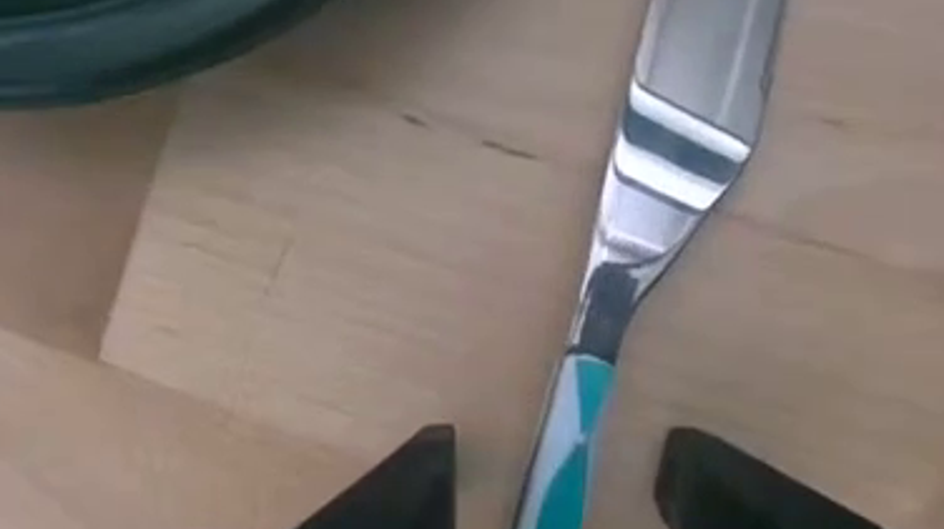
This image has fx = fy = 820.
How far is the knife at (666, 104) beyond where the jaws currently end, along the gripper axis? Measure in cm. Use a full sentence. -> The fingertips would draw level with the knife at (666, 104) after a forward move of 1.2 centimetres.
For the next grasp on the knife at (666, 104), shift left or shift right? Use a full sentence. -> To reach the knife at (666, 104), the hand has to go right.
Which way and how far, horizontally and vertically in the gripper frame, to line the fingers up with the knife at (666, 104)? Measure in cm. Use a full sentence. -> Aligning the claw with the knife at (666, 104) in the tool frame takes 1.0 centimetres to the right and 4.5 centimetres up.
